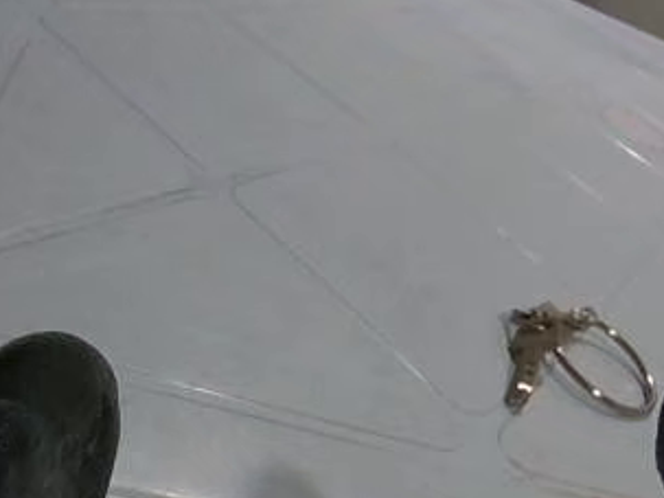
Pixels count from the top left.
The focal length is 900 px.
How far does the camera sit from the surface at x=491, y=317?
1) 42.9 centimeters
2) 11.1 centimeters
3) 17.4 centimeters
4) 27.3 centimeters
4

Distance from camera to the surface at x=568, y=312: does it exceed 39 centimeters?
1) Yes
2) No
2

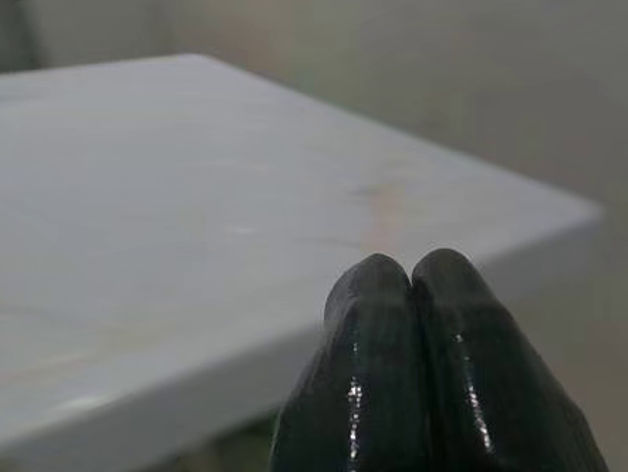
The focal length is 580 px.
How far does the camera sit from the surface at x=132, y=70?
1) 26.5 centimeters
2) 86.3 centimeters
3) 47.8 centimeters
2

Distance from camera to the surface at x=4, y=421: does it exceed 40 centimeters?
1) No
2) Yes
1

